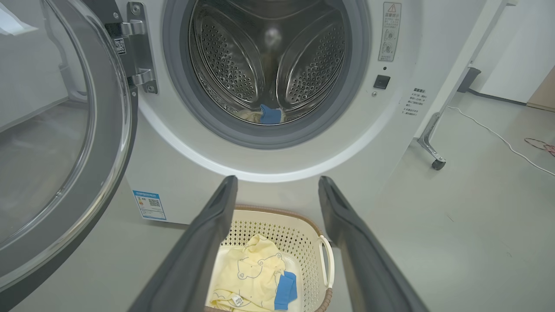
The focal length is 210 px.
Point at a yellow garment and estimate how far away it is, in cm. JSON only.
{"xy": [253, 269], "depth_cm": 48.7}
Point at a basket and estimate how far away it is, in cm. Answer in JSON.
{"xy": [282, 225], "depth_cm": 53.2}
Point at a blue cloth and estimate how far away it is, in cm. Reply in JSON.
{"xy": [270, 118], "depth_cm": 43.9}
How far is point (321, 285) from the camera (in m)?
0.407
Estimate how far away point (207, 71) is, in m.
0.379
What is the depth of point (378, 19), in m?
0.301
